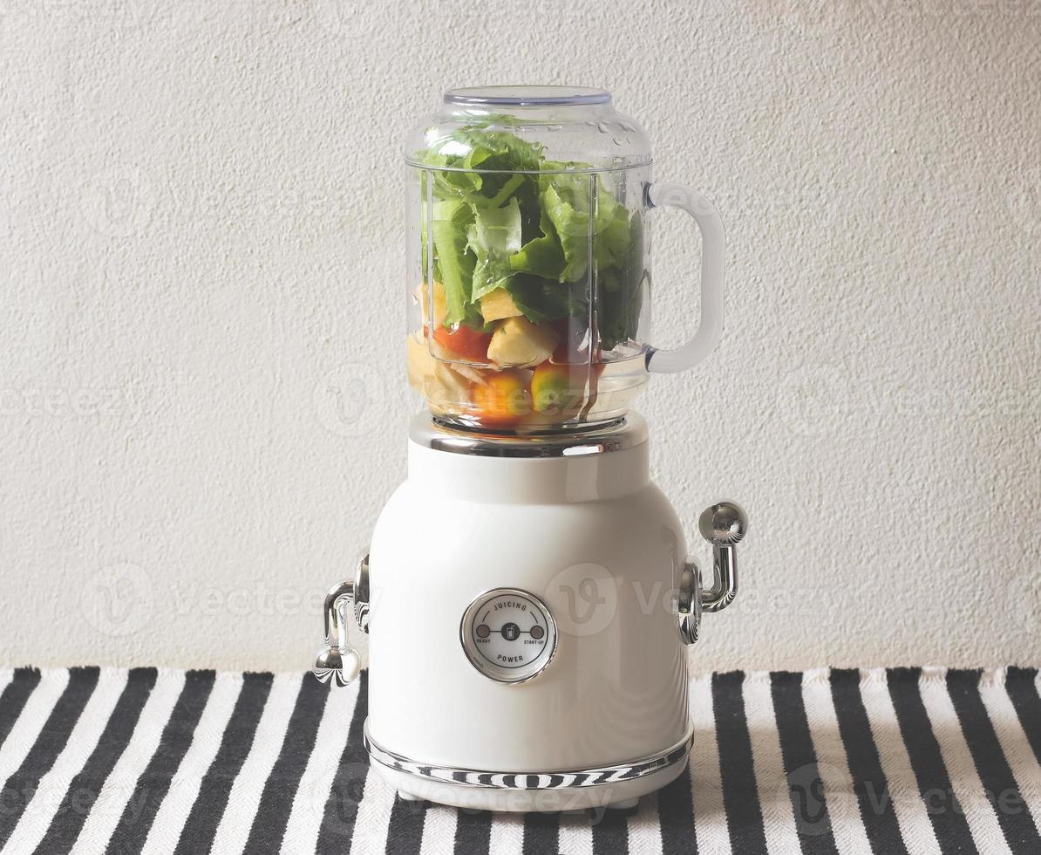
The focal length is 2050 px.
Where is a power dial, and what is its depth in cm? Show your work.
Pixel: (508, 634)
Edges: (470, 605), (547, 663)
Span in the image = √((547 - 470)² + (663 - 605)²) = 96 px
Real span ≈ 4.3 cm
Depth = focal length × real span / span in the image = 2050 × 4.3 / 96 = 91.8 cm
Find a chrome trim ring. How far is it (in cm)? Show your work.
Pixel: (530, 778)
Edges: (377, 762), (686, 759)
Span in the image = √((686 - 377)² + (762 - 759)²) = 309 px
Real span ≈ 13.8 cm
Depth = focal length × real span / span in the image = 2050 × 13.8 / 309 = 91.6 cm
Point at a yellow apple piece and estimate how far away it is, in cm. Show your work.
Pixel: (520, 343)
Edges: (488, 345), (557, 342)
Span in the image = √((557 - 488)² + (345 - 342)²) = 69 px
Real span ≈ 3.0 cm
Depth = focal length × real span / span in the image = 2050 × 3.0 / 69 = 89.1 cm
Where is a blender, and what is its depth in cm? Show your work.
Pixel: (533, 472)
Edges: (522, 810), (543, 86)
Span in the image = √((543 - 522)² + (810 - 86)²) = 724 px
Real span ≈ 32.1 cm
Depth = focal length × real span / span in the image = 2050 × 32.1 / 724 = 90.9 cm
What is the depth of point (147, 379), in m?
1.085
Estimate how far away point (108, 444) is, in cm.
109.7
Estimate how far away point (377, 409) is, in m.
1.082
